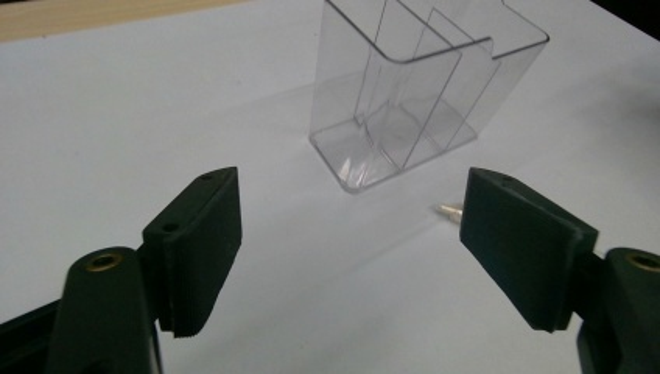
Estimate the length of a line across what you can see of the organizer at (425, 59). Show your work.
Actual span ≈ 12.8 cm
Opposite edges: (315, 95), (505, 95)
Span in pixels = 505 - 315 = 190 px
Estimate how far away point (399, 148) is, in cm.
20.5
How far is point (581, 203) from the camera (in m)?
0.241
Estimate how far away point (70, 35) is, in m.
0.281
